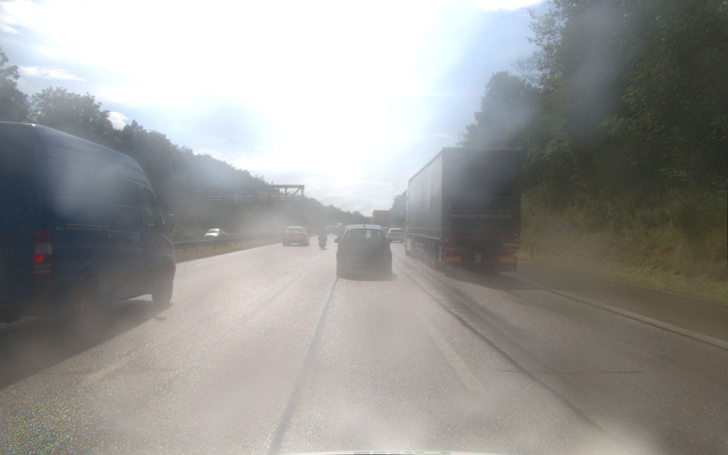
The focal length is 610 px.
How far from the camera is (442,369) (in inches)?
254

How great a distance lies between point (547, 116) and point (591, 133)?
8.87 metres

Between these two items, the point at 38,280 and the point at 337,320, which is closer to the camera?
the point at 38,280

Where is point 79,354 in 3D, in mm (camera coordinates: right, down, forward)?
(-3397, 1453, 7145)

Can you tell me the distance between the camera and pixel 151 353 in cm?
713

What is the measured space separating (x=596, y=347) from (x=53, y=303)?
669 centimetres

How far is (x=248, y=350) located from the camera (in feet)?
24.5

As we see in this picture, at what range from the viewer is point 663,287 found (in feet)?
54.2

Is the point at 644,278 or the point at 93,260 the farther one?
the point at 644,278

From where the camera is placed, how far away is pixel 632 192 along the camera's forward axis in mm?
31682

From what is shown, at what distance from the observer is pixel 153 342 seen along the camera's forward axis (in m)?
7.95

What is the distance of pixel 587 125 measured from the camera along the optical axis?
41.6 metres

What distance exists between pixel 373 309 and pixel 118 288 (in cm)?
442

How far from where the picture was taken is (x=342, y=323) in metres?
9.72

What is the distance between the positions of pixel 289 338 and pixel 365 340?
104 cm

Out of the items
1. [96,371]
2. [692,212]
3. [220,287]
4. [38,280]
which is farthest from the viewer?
[692,212]

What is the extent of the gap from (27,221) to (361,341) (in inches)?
167

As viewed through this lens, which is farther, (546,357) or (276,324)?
(276,324)

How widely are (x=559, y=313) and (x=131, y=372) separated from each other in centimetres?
762

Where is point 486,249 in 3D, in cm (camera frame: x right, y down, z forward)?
(372, 77, 1955)

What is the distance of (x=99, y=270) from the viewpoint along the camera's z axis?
8.48 m

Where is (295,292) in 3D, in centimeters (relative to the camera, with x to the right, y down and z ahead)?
(-171, 151, 1401)

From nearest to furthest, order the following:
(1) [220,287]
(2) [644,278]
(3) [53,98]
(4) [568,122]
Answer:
(1) [220,287] → (2) [644,278] → (4) [568,122] → (3) [53,98]
